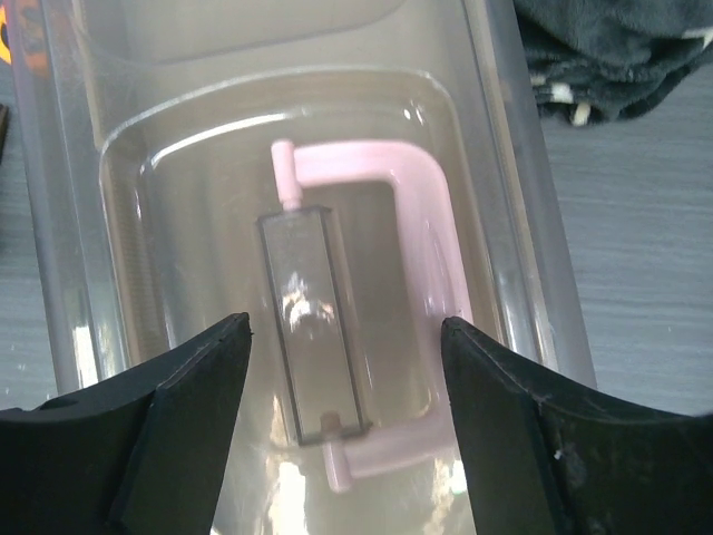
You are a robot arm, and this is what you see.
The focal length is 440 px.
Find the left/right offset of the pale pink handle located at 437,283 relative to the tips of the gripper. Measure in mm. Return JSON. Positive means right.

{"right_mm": 31}

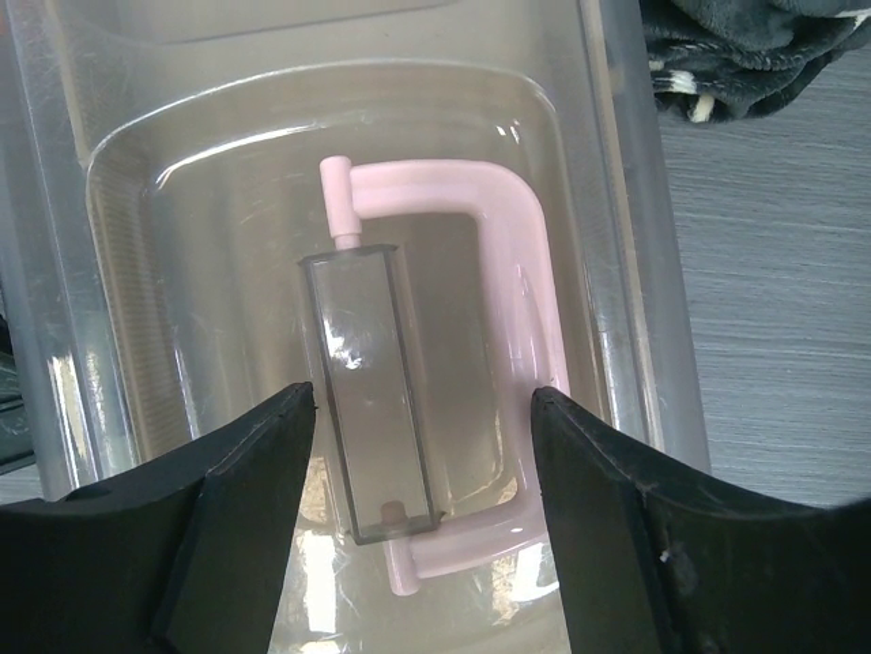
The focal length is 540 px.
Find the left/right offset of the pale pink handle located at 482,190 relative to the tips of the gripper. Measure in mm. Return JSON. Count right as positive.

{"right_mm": 17}

